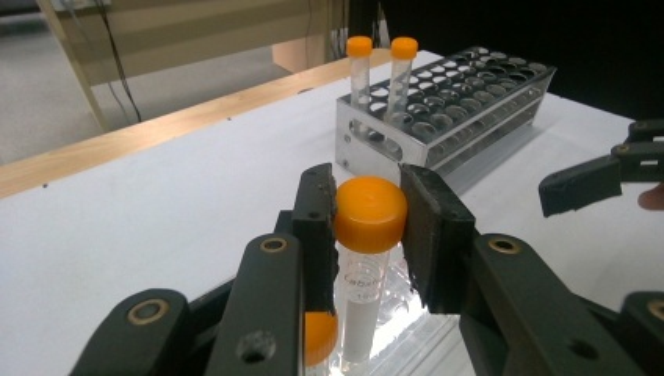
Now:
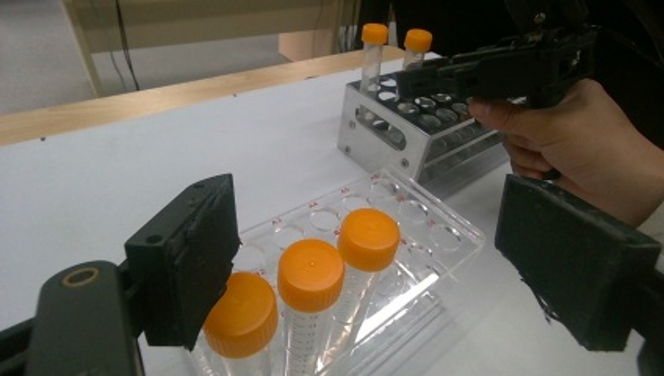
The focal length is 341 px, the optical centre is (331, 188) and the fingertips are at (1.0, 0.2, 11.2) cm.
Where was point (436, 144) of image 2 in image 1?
[433, 152]
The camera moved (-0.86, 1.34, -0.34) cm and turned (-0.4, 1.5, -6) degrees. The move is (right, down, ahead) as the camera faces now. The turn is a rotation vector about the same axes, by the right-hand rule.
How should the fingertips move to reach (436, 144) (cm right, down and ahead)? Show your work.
Same point in image 1: (433, 152)
Lens distortion: small
Without the rotation = (433, 152) rotated by (0.4, -1.5, 6) degrees = (427, 160)
Shift in y = 160 - 144 = 16 px
Pixels from centre = 160 - 188 = -28 px
Depth = (focal length * move down - pixels from centre * move ahead) / shift = (341 * 1.34 - (-28) * (-0.34)) / 16 = (456.94 - 9.52) / 16 = 447.42 / 16 = 28.0 cm
Right of the camera = (x - centre x) * depth / focal length = (436 - 331) * 28.0 / 341 = 8.6 cm
Down from the camera = (y - centre y) * depth / focal length = (144 - 188) * 28.0 / 341 = -3.6 cm
From the fingertips = (right, down, depth) - fingertips = (8.6, -3.6, 28.0) - (1.0, 0.2, 11.2) = (7.6, -3.8, 16.8) cm
If I closed now, would that point be between the fingertips? no
